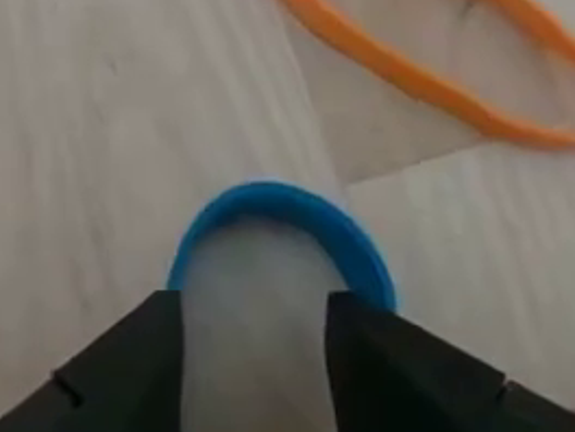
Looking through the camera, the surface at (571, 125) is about 6 inches away.
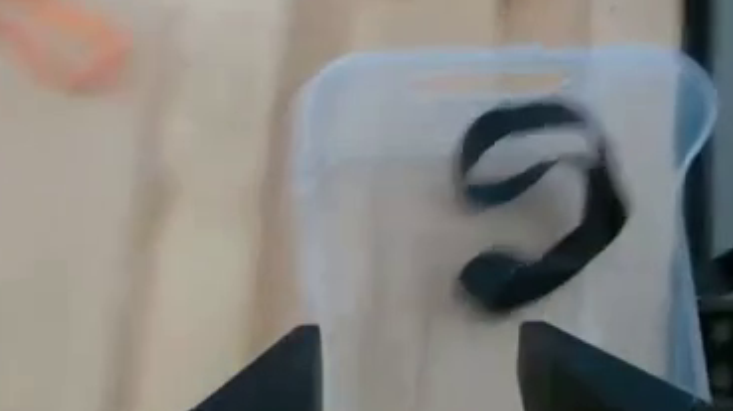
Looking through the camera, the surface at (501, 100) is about 11 inches away.
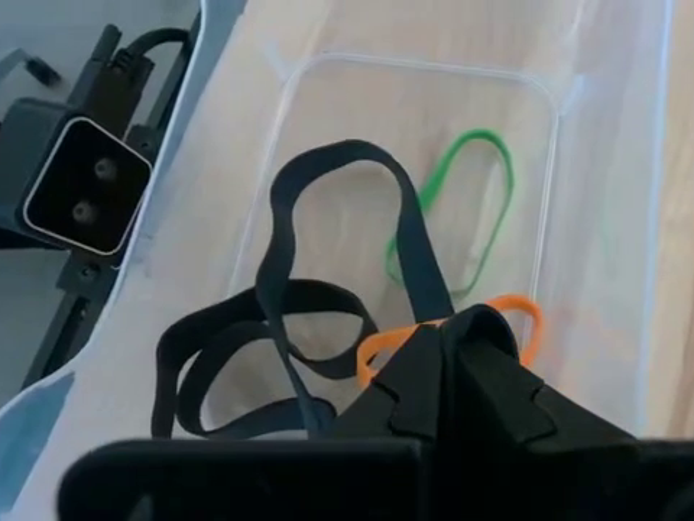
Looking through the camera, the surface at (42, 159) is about 7 inches away.
